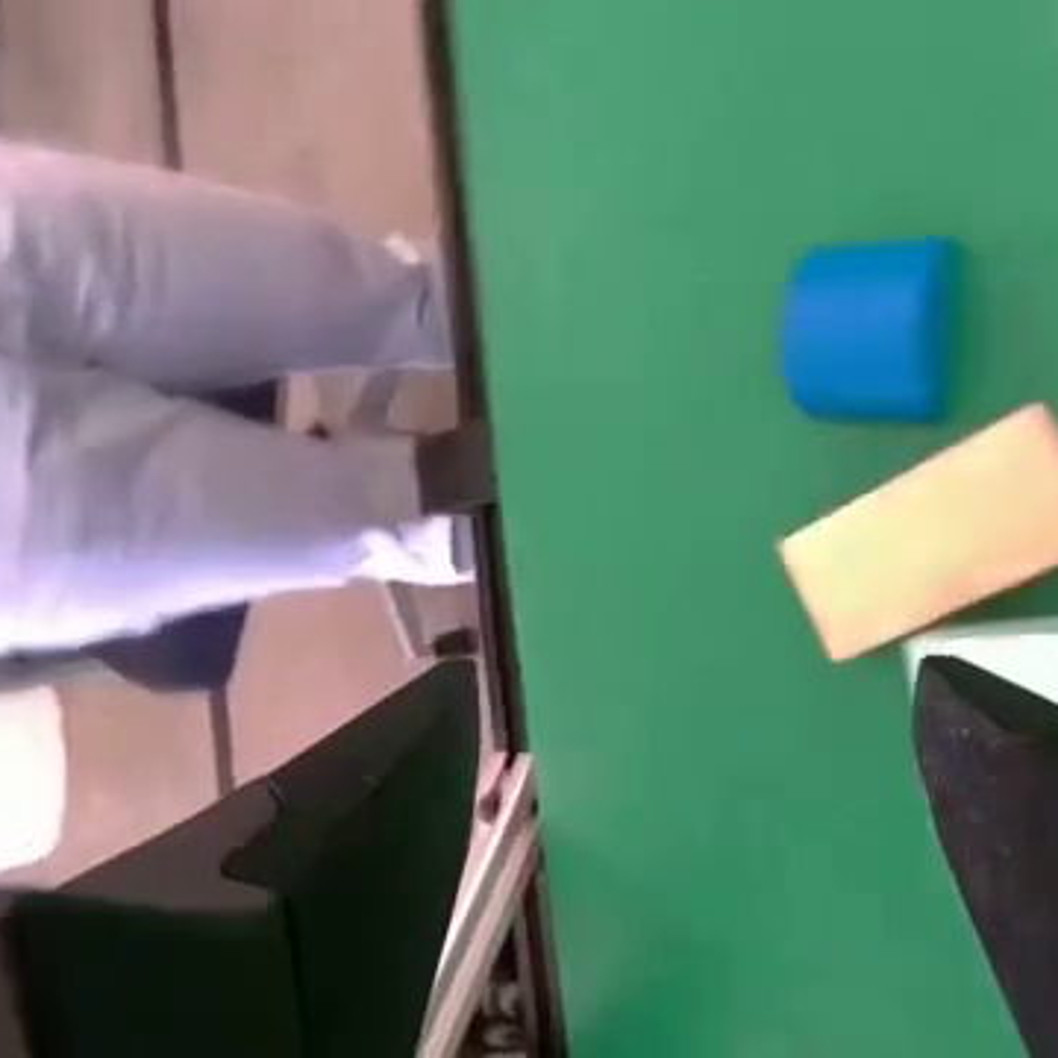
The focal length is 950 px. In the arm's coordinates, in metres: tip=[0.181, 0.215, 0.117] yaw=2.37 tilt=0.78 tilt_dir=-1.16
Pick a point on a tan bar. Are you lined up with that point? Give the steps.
Tan bar: at (947, 530)
Going straight down, the gripper lands at: (1028, 591)
Offset right in the image ~ -0.015 m
Offset up in the image ~ 0.012 m
Image right, in the arm's axes = (cos(yaw), sin(yaw)) = (cos(2.37), sin(2.37)) = (-0.717, 0.697)
Image up, in the arm's axes = (-sin(yaw), cos(yaw)) = (-0.697, -0.717)
Move = offset right * image right + offset up * image up = -0.015 * (-0.717, 0.697) + 0.012 * (-0.697, -0.717) = (0.002, -0.019) m
New position = tip + move = (0.181, 0.215) + (0.002, -0.019) = (0.183, 0.196) m
Length of the move = sqrt(0.002**2 + (-0.019)**2) = 0.019 m
Lined up (within 0.02 m)? 0.019 < 0.02, so yes
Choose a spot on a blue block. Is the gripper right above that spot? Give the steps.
Blue block: at (874, 324)
Going straight down, the gripper lands at: (1028, 591)
Offset right in the image ~ -0.030 m
Offset up in the image ~ 0.053 m
Image right, in the arm's axes = (cos(yaw), sin(yaw)) = (cos(2.37), sin(2.37)) = (-0.717, 0.697)
Image up, in the arm's axes = (-sin(yaw), cos(yaw)) = (-0.697, -0.717)
Move = offset right * image right + offset up * image up = -0.030 * (-0.717, 0.697) + 0.053 * (-0.697, -0.717) = (-0.015, -0.059) m
New position = tip + move = (0.181, 0.215) + (-0.015, -0.059) = (0.166, 0.156) m
Length of the move = sqrt((-0.015)**2 + (-0.059)**2) = 0.061 m
Lined up (within 0.02 m)? 0.061 >= 0.02, so no
